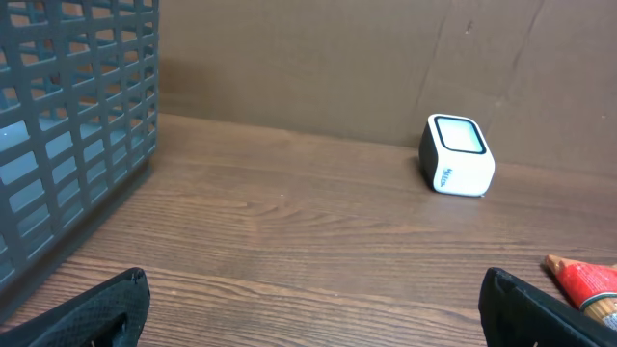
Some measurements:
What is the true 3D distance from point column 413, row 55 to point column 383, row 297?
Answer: Just about 0.421 m.
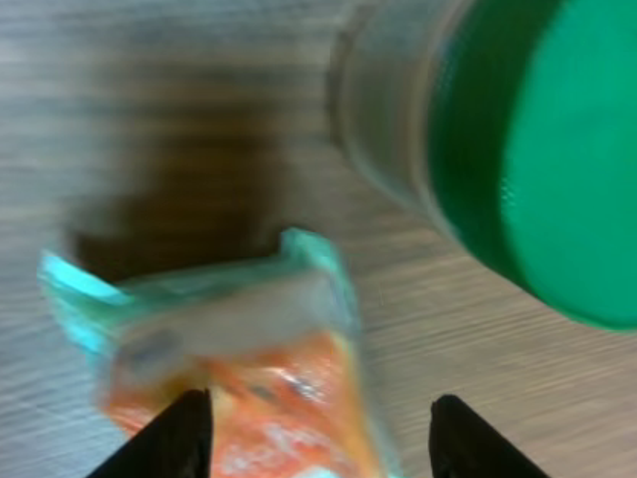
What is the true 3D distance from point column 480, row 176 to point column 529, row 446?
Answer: Just about 0.191 m.
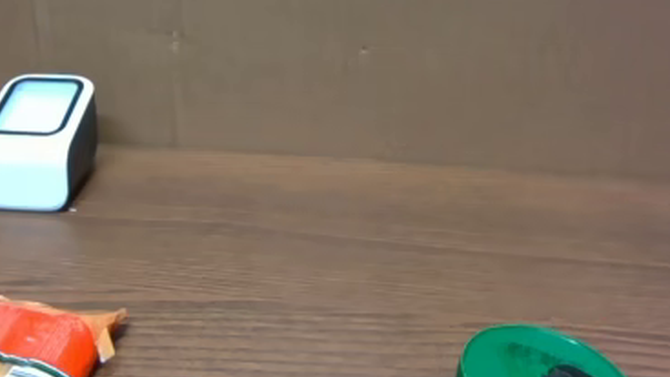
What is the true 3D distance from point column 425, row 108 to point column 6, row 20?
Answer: Just about 0.443 m.
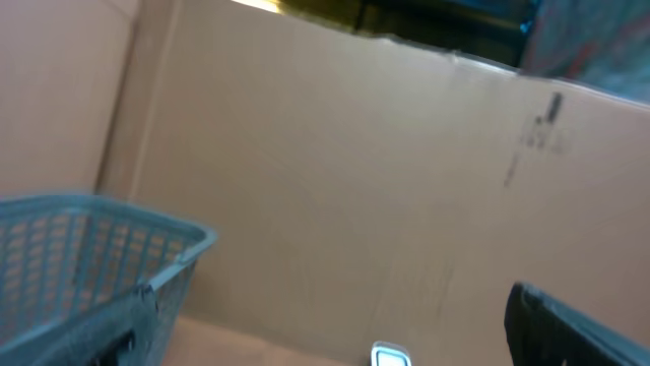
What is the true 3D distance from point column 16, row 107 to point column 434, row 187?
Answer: Just about 0.795 m.
